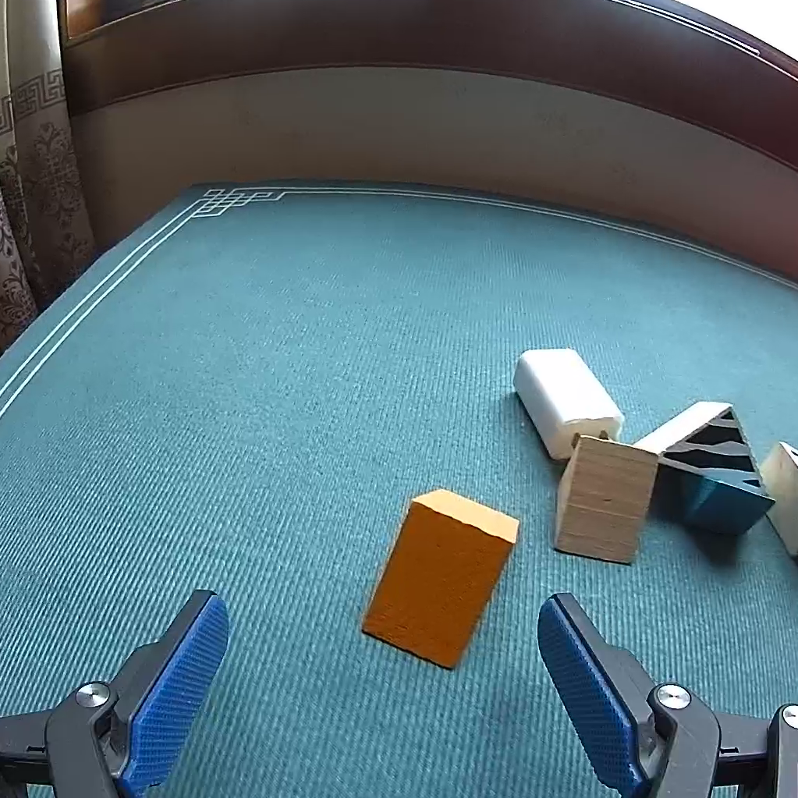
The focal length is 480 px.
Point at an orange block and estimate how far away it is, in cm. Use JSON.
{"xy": [439, 576], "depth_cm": 12.4}
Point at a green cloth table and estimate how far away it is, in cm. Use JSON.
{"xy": [222, 406], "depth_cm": 19.2}
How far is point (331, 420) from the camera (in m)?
0.19
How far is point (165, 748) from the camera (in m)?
0.07
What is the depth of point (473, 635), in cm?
13.1
